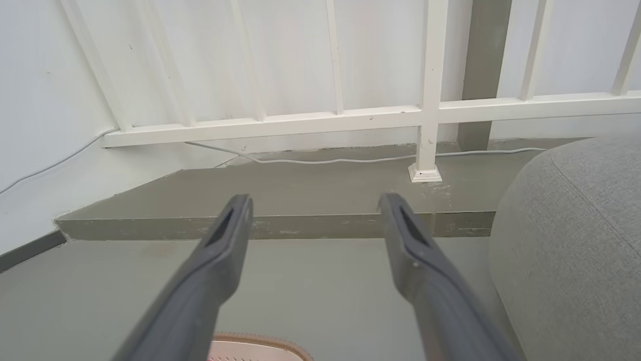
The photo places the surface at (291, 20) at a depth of 867 millimeters.
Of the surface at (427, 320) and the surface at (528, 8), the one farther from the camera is the surface at (528, 8).
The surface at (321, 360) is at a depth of 533 millimeters.
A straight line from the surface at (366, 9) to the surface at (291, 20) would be 202 millimeters long.
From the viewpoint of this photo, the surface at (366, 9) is 837 millimeters away.
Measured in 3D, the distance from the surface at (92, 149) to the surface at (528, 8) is 1155 millimeters.
